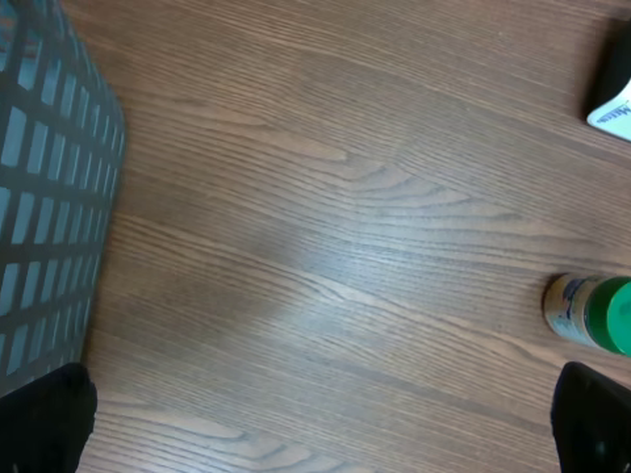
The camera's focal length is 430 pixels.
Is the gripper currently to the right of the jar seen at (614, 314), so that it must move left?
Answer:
no
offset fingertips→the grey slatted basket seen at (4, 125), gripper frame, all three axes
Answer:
left by 12.1cm, up by 3.7cm and forward by 10.4cm
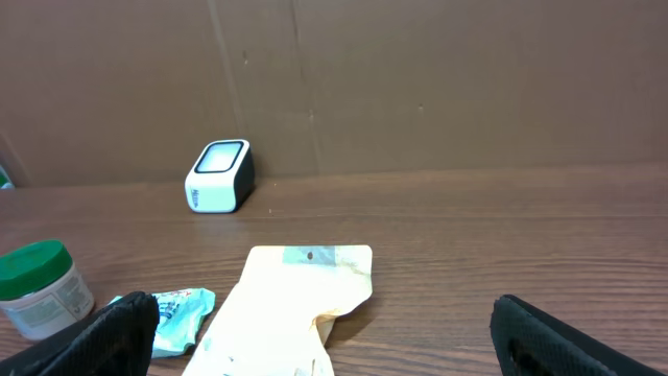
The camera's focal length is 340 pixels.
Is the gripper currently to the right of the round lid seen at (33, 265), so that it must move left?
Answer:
yes
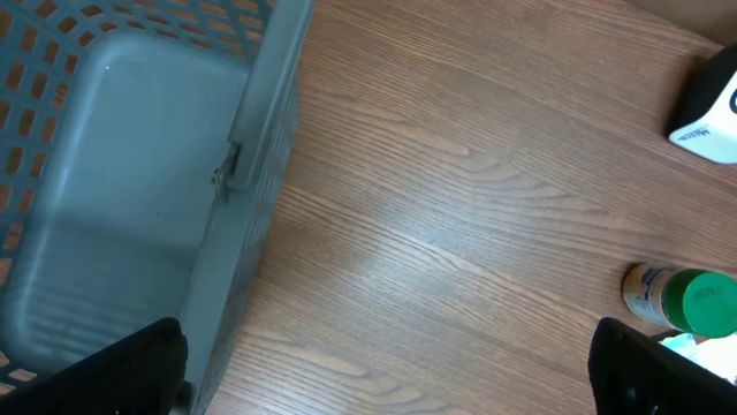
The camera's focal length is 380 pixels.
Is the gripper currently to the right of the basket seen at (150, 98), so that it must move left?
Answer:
yes
